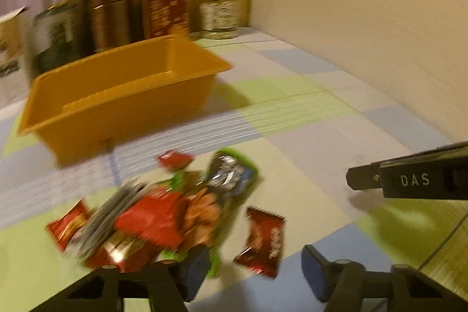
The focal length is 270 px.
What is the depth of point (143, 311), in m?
0.160
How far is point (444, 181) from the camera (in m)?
0.113
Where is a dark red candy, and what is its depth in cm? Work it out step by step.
Pixel: (263, 241)
Edges: (246, 239), (283, 248)
Size in pixels = √((283 − 246)² + (248 − 239)²) = 38 px
True size ≈ 2.9 cm
Depth = focal length × true size / size in pixels = 270 × 2.9 / 38 = 20.6 cm
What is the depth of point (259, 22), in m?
0.673
